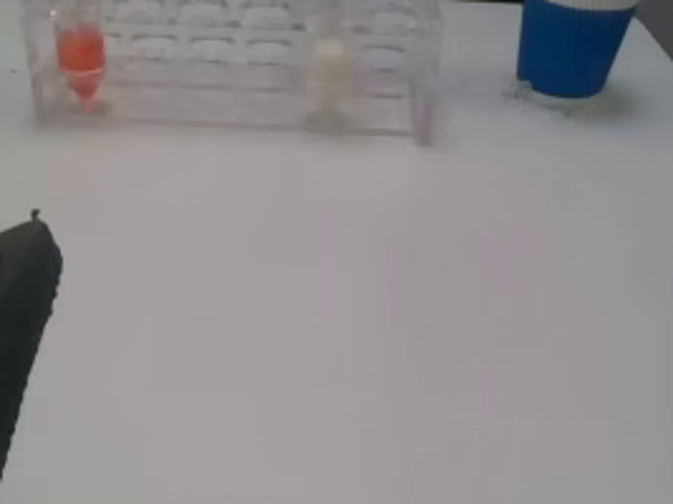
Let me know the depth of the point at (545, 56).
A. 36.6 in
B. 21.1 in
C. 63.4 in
B

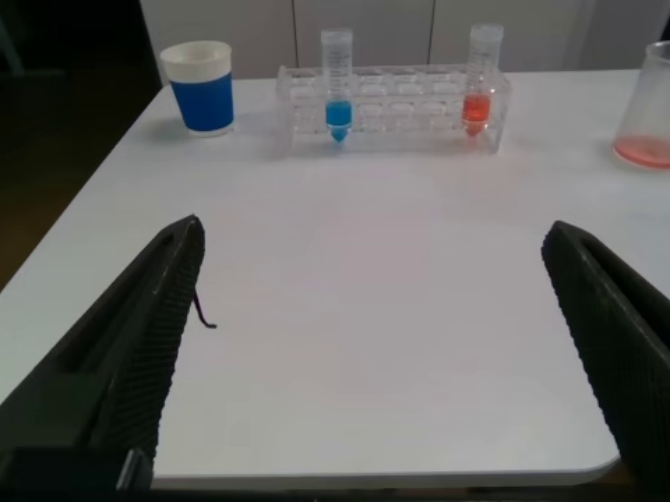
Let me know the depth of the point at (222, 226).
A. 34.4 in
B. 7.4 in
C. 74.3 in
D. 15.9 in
D

